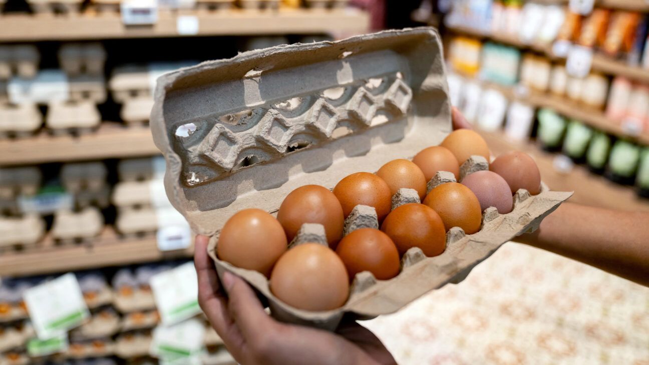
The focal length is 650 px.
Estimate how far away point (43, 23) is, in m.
0.552
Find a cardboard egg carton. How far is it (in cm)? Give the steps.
Pixel: (313, 148)
Opposite edges: (157, 102), (553, 210)
Span in the image = √((553 − 157)² + (210 − 102)²) = 410 px
Actual span ≈ 27.9 cm
Depth = focal length × actual span / span in the image = 650 × 27.9 / 410 = 44.2 cm
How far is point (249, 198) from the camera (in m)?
0.439
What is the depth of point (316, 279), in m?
0.361
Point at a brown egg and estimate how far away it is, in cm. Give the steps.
Pixel: (310, 278)
Opposite edges: (272, 270), (348, 286)
Span in the image = √((348 − 272)² + (286 − 270)²) = 78 px
Actual span ≈ 4.3 cm
Depth = focal length × actual span / span in the image = 650 × 4.3 / 78 = 35.8 cm
